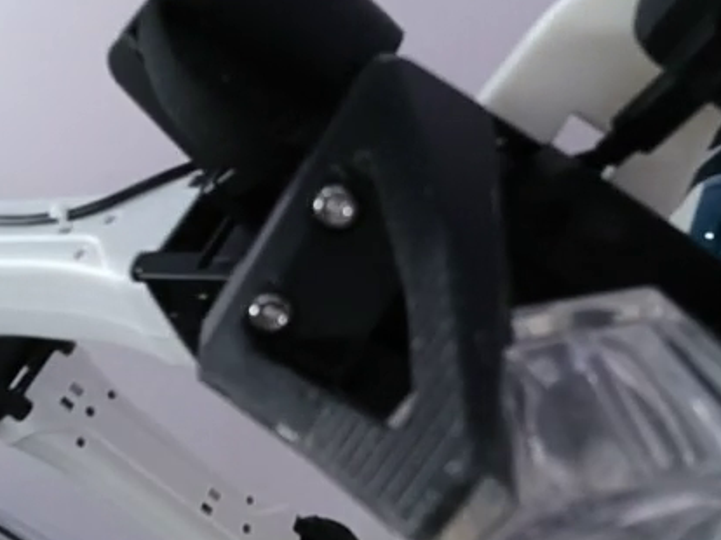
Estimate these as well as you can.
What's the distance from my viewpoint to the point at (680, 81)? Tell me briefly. The distance from the camera to the point at (680, 81) is 16.1 cm.
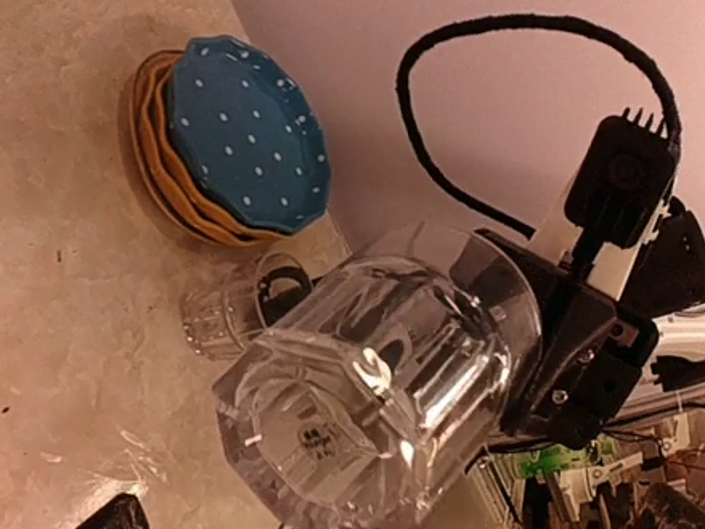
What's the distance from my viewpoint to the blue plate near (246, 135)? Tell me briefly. The distance from the camera to the blue plate near (246, 135) is 49.6 cm.
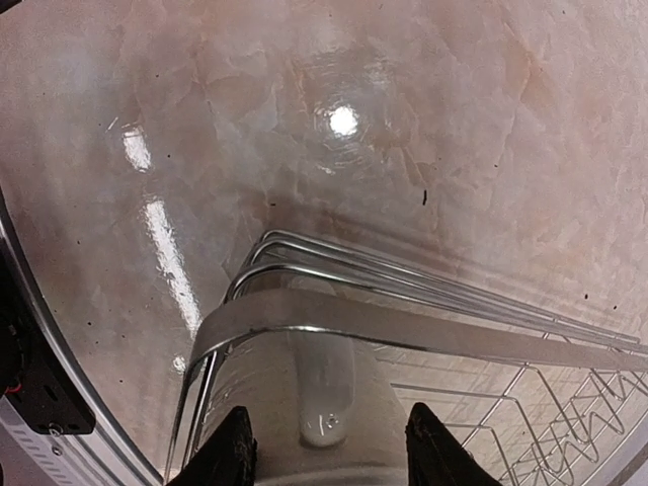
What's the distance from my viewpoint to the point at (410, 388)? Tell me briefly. The distance from the camera to the point at (410, 388) is 23.3 cm.
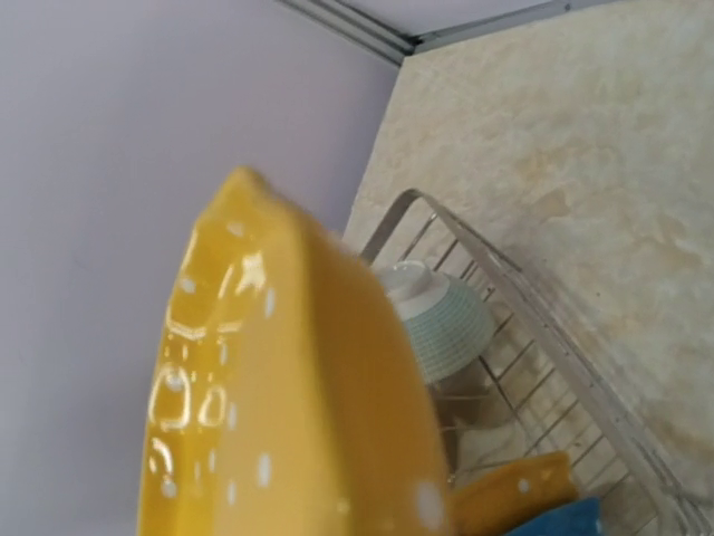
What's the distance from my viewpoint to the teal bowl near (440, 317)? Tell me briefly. The distance from the camera to the teal bowl near (440, 317) is 37.8 cm.
